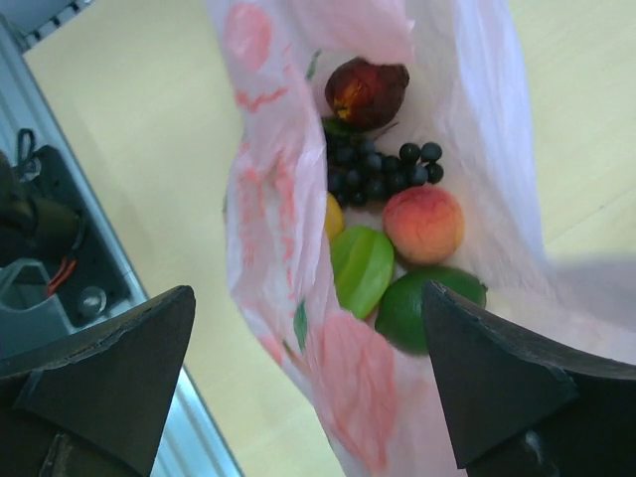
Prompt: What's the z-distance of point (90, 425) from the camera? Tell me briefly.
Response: Estimated at 8.4 cm.

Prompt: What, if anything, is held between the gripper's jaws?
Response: Nothing is clearly held

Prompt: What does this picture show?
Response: A robot gripper is above an open plastic bag with several fruits inside, on a pale tabletop.

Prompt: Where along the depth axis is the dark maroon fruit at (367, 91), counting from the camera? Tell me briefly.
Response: Depth: 33.5 cm.

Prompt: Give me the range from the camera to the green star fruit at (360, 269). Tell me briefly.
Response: About 32.1 cm.

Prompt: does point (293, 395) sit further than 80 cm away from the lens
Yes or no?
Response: No.

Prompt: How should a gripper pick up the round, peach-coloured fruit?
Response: Gently, with a light grip

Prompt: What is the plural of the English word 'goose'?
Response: Geese

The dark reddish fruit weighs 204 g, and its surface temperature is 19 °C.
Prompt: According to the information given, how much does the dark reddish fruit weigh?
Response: The dark reddish fruit weighs 204 g.

